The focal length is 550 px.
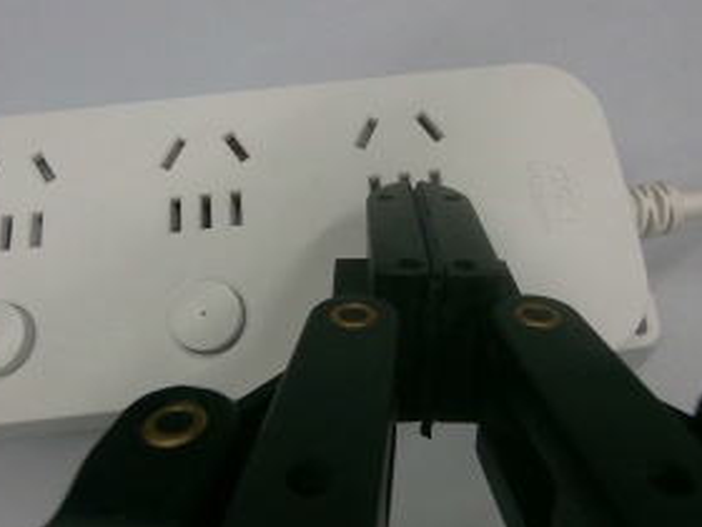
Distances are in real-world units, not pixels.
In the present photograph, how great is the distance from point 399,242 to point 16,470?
114 millimetres

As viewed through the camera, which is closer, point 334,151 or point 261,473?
point 261,473

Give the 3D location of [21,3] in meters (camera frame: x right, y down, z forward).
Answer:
(-0.104, -0.082, 0.176)

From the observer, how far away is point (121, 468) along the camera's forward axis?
5.7cm

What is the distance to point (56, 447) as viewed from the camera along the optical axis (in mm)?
135

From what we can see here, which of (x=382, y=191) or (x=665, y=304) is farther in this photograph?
(x=665, y=304)

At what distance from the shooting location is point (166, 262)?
0.374 feet

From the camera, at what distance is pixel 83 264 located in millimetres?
115

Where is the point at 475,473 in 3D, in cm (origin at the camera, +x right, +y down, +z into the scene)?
(2.9, 4.9, 12.7)

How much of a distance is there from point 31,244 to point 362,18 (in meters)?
0.112

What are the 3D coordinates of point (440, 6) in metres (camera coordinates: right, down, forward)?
(0.028, -0.079, 0.166)

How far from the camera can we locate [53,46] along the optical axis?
6.70 inches

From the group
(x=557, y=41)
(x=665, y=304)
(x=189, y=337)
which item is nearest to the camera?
(x=189, y=337)

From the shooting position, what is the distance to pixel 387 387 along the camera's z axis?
0.205 feet

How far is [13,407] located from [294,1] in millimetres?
135

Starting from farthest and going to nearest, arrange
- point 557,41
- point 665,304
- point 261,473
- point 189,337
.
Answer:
1. point 557,41
2. point 665,304
3. point 189,337
4. point 261,473

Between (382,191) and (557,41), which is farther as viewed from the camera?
(557,41)

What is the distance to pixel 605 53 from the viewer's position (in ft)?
0.516

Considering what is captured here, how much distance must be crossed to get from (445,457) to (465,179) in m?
0.065

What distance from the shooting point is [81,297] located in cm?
11.3

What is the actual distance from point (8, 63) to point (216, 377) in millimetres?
130

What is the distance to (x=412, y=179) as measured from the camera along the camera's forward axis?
0.116m
